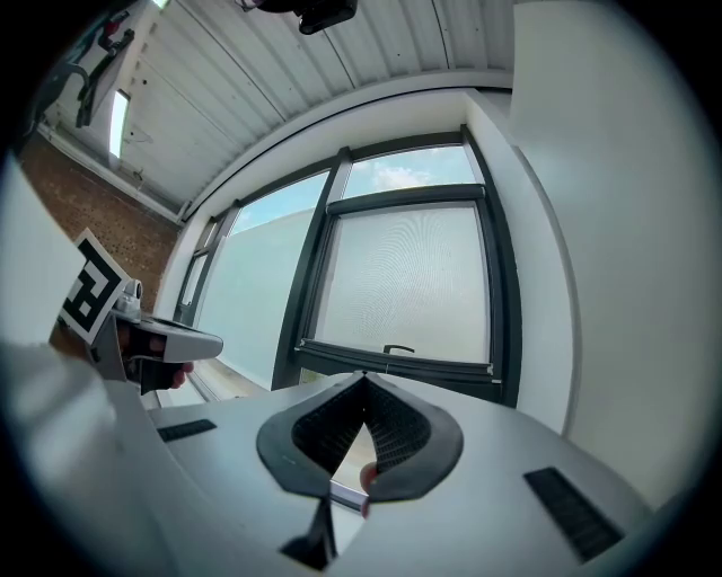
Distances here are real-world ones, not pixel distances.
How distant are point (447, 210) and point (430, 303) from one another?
1.638 feet

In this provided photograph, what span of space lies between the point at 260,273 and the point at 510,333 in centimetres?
143.3

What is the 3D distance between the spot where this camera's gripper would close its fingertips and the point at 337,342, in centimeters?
69.6

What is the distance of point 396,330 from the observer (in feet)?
2.26

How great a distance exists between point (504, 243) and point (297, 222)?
1213 millimetres

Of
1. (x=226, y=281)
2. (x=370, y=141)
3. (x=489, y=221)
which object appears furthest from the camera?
(x=226, y=281)

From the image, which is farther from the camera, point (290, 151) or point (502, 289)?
point (290, 151)

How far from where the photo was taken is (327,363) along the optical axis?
68.6cm

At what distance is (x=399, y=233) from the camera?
0.83m

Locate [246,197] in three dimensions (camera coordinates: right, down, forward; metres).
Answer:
(-1.461, -1.143, 1.726)

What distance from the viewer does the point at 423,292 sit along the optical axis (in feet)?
2.29

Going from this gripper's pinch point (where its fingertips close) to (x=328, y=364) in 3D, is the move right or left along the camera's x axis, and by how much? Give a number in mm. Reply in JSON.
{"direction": "left", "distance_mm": 142}

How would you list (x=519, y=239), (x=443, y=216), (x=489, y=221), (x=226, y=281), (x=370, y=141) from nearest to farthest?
(x=519, y=239)
(x=489, y=221)
(x=443, y=216)
(x=370, y=141)
(x=226, y=281)

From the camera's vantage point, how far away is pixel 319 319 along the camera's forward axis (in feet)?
2.75

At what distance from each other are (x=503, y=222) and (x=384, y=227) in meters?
0.56

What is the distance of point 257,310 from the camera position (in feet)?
3.38

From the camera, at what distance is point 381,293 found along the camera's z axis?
76.4 centimetres

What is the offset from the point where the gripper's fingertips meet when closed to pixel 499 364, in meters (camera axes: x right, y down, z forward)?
(0.453, 0.195, 0.343)

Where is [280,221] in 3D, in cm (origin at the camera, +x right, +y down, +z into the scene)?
(-66.8, -54.4, 123.0)

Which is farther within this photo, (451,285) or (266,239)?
(266,239)

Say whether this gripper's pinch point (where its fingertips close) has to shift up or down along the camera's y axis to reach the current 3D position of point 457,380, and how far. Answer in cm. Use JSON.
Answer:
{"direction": "down", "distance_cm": 25.6}

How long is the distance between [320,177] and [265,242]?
2.351 feet

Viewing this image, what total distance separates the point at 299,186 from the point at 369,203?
37.49 inches

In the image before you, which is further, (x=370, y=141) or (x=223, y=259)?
(x=223, y=259)

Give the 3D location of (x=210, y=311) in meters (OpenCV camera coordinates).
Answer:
(-1.515, 0.219, 1.342)

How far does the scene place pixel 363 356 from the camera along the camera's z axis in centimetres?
65.2

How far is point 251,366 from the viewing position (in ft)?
3.05
